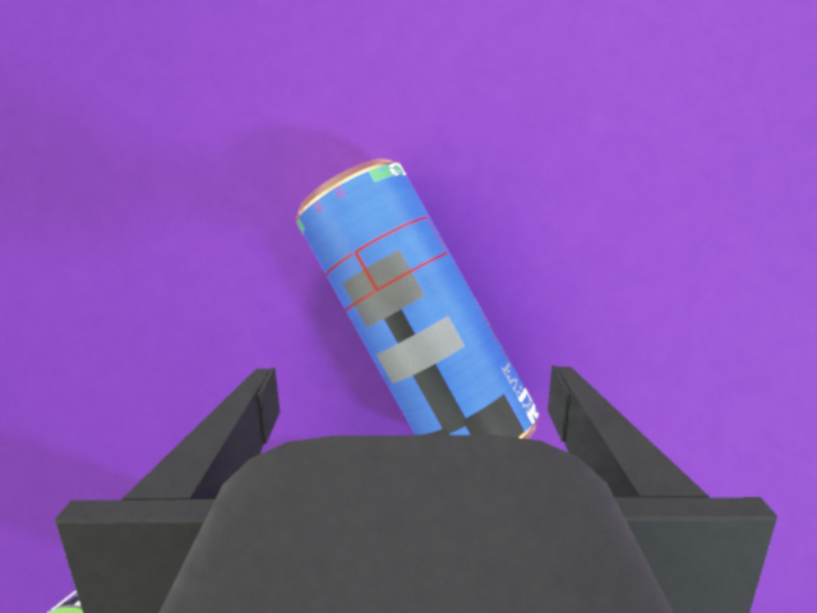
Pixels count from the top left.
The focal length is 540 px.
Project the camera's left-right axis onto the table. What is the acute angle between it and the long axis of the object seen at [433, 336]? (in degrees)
60 degrees

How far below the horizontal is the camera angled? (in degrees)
74 degrees

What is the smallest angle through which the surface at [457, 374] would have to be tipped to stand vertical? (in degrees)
69 degrees

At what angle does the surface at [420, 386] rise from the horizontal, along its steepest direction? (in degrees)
13 degrees

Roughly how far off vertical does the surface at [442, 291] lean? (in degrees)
42 degrees

